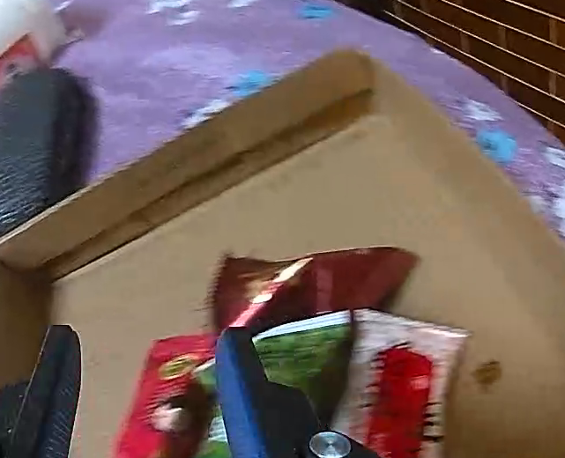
> So is the cardboard box at pixel (x=475, y=239) further from the camera than 10 centimeters, would you say?
Yes.
> If I'm looking through this camera, how far away is the spot at pixel (x=149, y=87)? Report lengths in cm.
Its depth is about 33.4 centimeters.
> Would you say the spot at pixel (x=472, y=411) or the spot at pixel (x=185, y=157) is farther from the camera?
I think the spot at pixel (x=185, y=157).
> What is the distance between the cardboard box at pixel (x=475, y=239) and the spot at pixel (x=472, y=411), measured point to point? Report lengths in cm.
It comes to 6.8 centimeters.
> How far back from the lens is the spot at pixel (x=80, y=427)? Report lengths in cm.
It's about 20.2 centimeters away.
> I'd like to know which is nearer the camera: the spot at pixel (x=517, y=77) or the spot at pixel (x=447, y=138).
The nearer one is the spot at pixel (x=447, y=138).
> Is it more than 30 centimeters from the camera to the spot at pixel (x=204, y=454)?
No.
> The spot at pixel (x=185, y=157) is how far from the spot at pixel (x=204, y=454)? Report lengths in cm.
13.0 centimeters or so.
